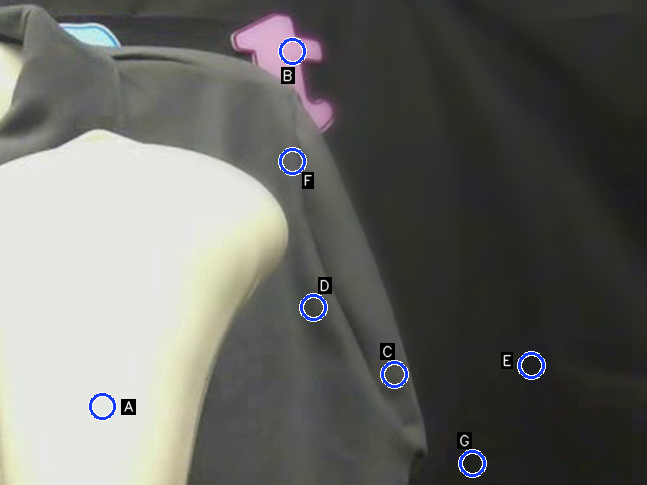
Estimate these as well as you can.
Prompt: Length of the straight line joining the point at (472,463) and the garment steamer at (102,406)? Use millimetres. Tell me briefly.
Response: 1214 mm or so.

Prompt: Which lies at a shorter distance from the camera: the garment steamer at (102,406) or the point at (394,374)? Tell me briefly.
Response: The garment steamer at (102,406), it seems.

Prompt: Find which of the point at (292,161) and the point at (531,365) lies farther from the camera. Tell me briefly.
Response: The point at (531,365) is further.

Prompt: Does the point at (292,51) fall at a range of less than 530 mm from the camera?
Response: no

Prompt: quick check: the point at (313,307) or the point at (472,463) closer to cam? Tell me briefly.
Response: Pretty sure it's the point at (313,307).

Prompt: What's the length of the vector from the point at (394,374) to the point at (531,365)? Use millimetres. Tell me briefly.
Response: Best guess: 940 mm.

